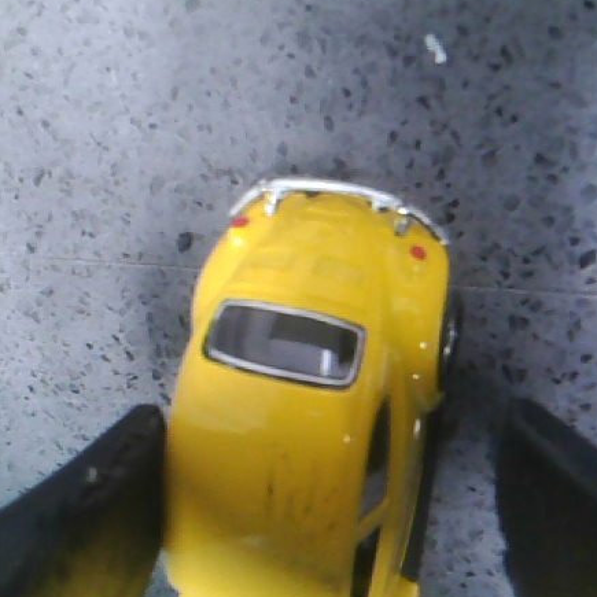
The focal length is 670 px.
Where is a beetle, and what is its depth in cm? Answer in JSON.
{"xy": [302, 443], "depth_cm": 9.7}
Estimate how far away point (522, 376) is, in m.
0.12
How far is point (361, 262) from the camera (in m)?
0.11
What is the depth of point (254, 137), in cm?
12.9
